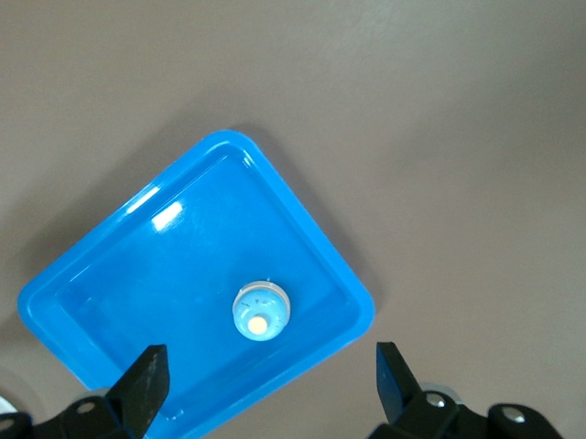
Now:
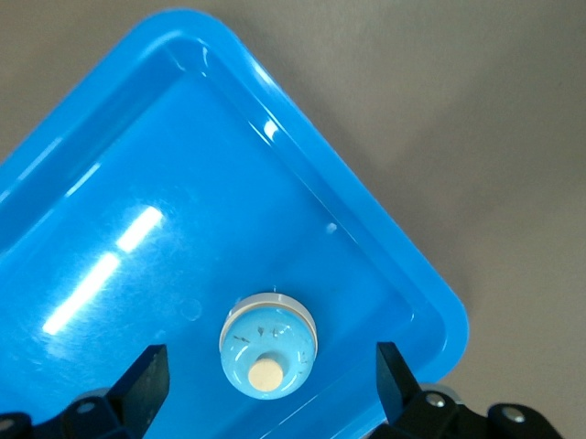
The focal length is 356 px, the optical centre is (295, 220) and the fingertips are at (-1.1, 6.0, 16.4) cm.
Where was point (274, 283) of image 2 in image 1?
[268, 276]
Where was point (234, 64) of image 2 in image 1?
[255, 160]
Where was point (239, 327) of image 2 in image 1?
[245, 298]
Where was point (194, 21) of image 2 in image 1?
[235, 137]
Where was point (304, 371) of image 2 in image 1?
[279, 326]
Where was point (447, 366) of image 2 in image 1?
[359, 332]
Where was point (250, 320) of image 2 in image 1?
[251, 295]
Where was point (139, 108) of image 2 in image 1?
[200, 174]
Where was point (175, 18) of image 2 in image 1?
[225, 135]
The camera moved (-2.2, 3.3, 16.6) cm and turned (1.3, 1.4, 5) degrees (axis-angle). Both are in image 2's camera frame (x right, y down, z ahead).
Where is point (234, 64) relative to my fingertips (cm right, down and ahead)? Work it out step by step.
In image 1: (255, 160)
Lens distortion: small
Corrected for the turn = (255, 160) rotated by (-1.3, -1.4, -5) degrees = (242, 172)
Parallax in y = 172 - 64 = 108 px
Pixels from centre = 172 - 220 = -48 px
Depth = (focal length * move down - pixels from centre * move ahead) / parallax = (356 * 3.3 - (-48) * 16.6) / 108 = (1174.8 - (-796.8)) / 108 = 1971.6 / 108 = 18.3 cm
Right of the camera = (x - centre x) * depth / focal length = (234 - 295) * 18.3 / 356 = -3.1 cm
Down from the camera = (y - centre y) * depth / focal length = (64 - 220) * 18.3 / 356 = -8.0 cm
From the fingertips = (right, down, depth) - fingertips = (-3.1, -8.0, 18.3) - (-1.1, 6.0, 16.4) = (-2.0, -14.0, 1.9) cm
Is that point where the fingertips would close? no
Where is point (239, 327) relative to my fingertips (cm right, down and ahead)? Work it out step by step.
In image 1: (245, 298)
Lens distortion: small
Corrected for the turn = (245, 298) rotated by (-1.3, -1.4, -5) degrees = (243, 311)
Parallax in y = 311 - 327 = -16 px
Pixels from centre = 311 - 220 = 91 px
Depth = (focal length * move down - pixels from centre * move ahead) / parallax = (356 * 3.3 - 91 * 16.6) / (-16) = (1174.8 - 1510.6) / (-16) = -335.8 / (-16) = 21.0 cm
Right of the camera = (x - centre x) * depth / focal length = (239 - 295) * 21.0 / 356 = -3.3 cm
Down from the camera = (y - centre y) * depth / focal length = (327 - 220) * 21.0 / 356 = 6.3 cm
From the fingertips = (right, down, depth) - fingertips = (-3.3, 6.3, 21.0) - (-1.1, 6.0, 16.4) = (-2.2, 0.3, 4.6) cm
Is that point where the fingertips would close? no
